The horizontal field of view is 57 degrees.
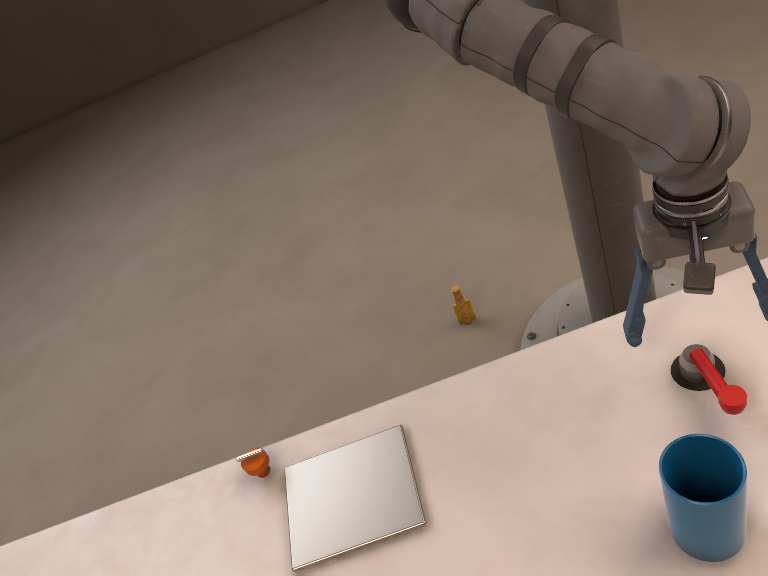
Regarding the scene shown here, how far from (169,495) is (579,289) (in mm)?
1186

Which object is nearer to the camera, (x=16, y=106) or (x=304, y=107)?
(x=304, y=107)

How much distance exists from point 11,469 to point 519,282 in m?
1.71

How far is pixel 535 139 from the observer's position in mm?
2531

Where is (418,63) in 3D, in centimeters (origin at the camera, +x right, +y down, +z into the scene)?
(16.2, -105.1, 328.5)

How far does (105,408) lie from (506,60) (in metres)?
2.03

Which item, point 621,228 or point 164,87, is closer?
point 621,228

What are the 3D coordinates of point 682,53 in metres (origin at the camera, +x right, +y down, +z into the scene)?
(1.104, -0.867, 2.594)

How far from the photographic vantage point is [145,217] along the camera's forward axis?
10.304 feet

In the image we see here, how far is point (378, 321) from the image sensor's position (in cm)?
214.3

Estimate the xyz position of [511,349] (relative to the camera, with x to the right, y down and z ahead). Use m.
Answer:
(0.343, 0.165, 1.887)

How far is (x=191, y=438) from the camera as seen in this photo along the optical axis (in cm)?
206.6

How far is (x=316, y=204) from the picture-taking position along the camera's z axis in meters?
2.73

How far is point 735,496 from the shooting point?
569mm

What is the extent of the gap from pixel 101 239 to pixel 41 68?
1806mm

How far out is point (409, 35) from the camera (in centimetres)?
354.1

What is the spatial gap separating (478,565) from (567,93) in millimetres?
469

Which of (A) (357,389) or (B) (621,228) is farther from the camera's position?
(A) (357,389)

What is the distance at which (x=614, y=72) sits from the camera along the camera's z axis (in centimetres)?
59.8

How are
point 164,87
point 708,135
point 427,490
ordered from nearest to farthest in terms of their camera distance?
point 708,135 < point 427,490 < point 164,87

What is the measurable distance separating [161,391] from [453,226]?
1095mm

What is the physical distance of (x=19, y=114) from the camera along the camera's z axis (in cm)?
443.7

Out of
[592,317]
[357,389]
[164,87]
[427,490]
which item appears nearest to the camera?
[427,490]
